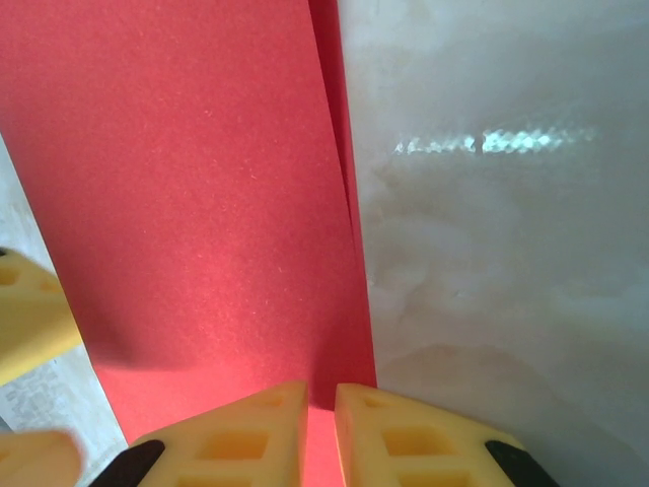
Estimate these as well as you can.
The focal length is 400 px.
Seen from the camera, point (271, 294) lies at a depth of 86 millimetres.
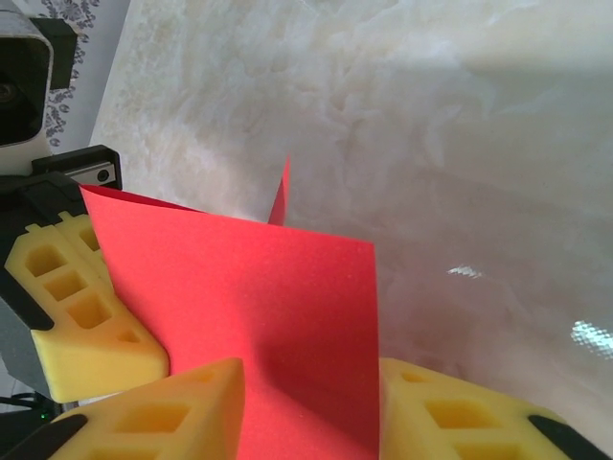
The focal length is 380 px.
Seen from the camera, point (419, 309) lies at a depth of 147 millimetres.
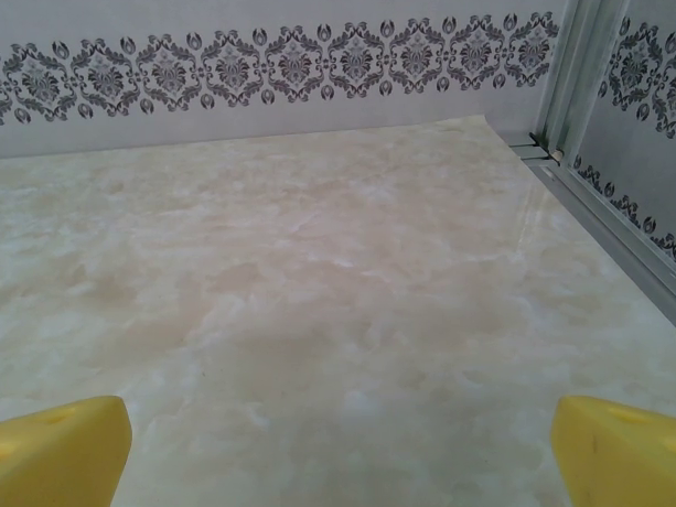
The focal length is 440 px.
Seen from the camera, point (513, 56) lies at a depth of 394 millimetres.
